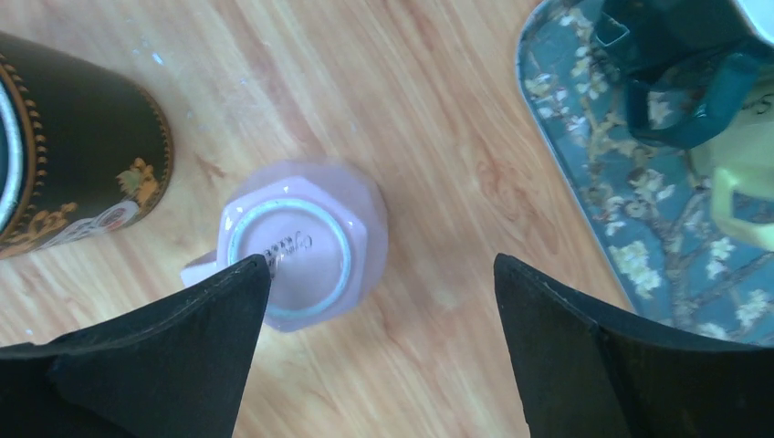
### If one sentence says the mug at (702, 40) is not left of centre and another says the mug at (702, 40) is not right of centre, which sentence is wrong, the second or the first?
the second

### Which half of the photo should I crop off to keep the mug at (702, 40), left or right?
left

